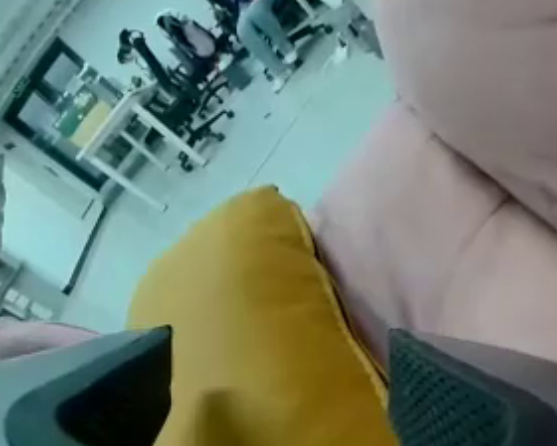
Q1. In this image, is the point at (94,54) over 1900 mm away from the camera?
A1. Yes

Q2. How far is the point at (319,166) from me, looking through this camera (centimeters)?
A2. Roughly 117.6 cm

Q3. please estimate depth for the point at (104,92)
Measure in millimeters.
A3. Roughly 1825 mm

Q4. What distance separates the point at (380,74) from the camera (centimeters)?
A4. Roughly 122.5 cm

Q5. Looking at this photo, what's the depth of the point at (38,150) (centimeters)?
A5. Roughly 440.5 cm

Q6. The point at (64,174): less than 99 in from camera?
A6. No

